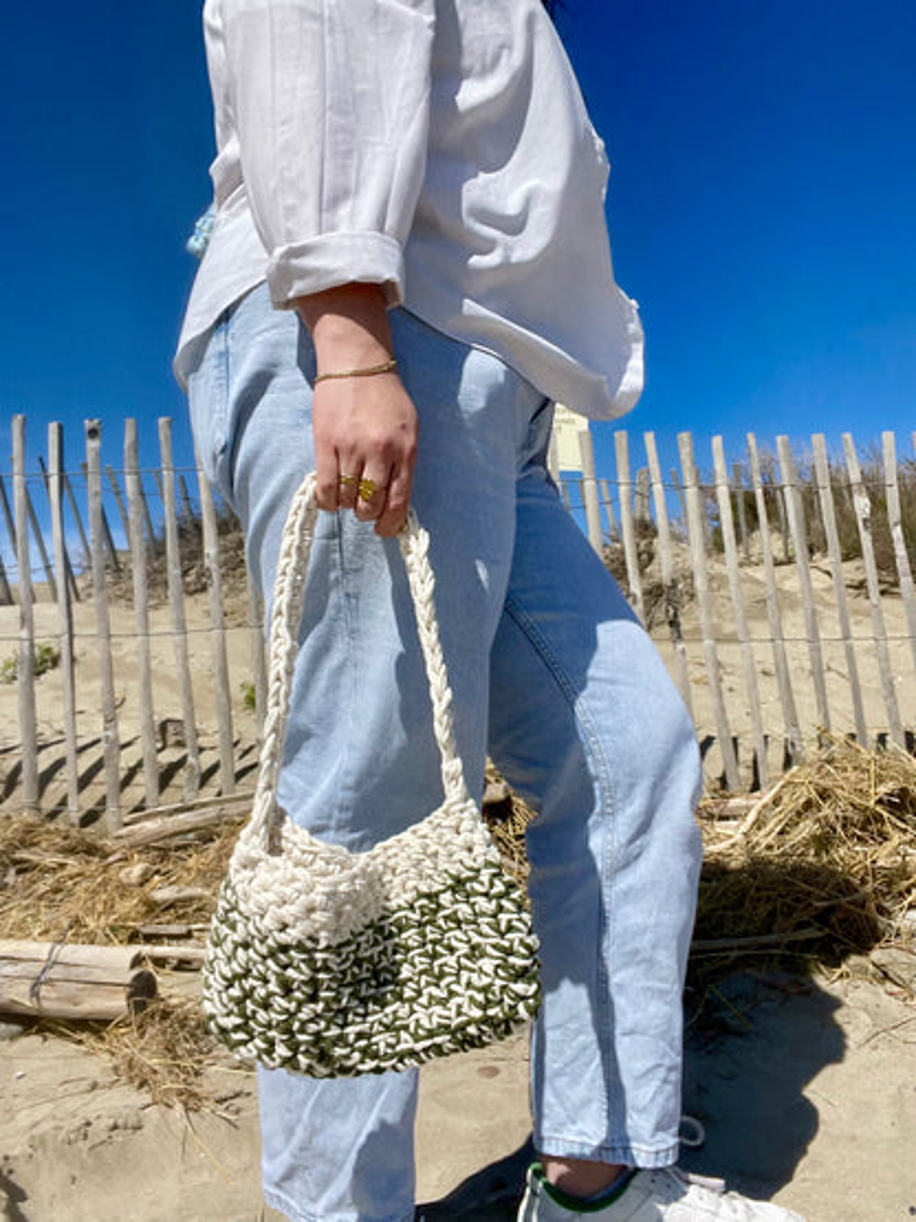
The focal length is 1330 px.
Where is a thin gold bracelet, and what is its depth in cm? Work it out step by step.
Position in the image: (360, 373)
Edge pixels: (315, 379), (397, 364)
Apparent size = sqrt((397 - 315)**2 + (379 - 364)**2) = 83 px
Physical size ~ 6.3 cm
Depth = focal length * physical size / apparent size = 1330 * 6.3 / 83 = 101.0 cm
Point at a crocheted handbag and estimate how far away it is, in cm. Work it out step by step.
Position in the image: (371, 908)
Edge pixels: (313, 476), (375, 1071)
Apparent size = sqrt((375 - 313)**2 + (1071 - 476)**2) = 598 px
Physical size ~ 44.6 cm
Depth = focal length * physical size / apparent size = 1330 * 44.6 / 598 = 99.2 cm
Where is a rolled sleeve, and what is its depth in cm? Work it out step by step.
Position in the image: (335, 267)
Edge pixels: (267, 274), (401, 260)
Apparent size = sqrt((401 - 267)**2 + (274 - 260)**2) = 135 px
Physical size ~ 9.9 cm
Depth = focal length * physical size / apparent size = 1330 * 9.9 / 135 = 97.5 cm
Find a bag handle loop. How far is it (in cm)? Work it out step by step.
Position in the image: (287, 652)
Edge pixels: (265, 842), (313, 476)
Apparent size = sqrt((313 - 265)**2 + (842 - 476)**2) = 369 px
Physical size ~ 28.3 cm
Depth = focal length * physical size / apparent size = 1330 * 28.3 / 369 = 102.0 cm
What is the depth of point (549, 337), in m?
1.125
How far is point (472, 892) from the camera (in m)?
1.004
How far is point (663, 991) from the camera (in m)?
1.155
